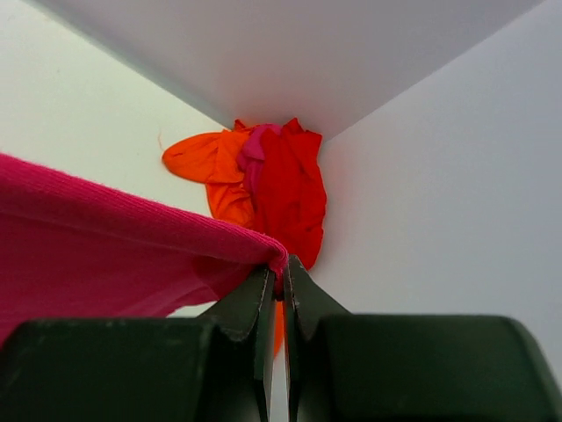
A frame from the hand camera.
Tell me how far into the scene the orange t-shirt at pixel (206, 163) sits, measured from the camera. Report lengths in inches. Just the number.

26.5

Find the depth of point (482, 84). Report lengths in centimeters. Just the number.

51.5

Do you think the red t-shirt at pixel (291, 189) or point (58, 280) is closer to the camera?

point (58, 280)

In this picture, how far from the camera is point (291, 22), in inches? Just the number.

22.4

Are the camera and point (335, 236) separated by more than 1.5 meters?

No

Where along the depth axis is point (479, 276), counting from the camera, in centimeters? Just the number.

40.1

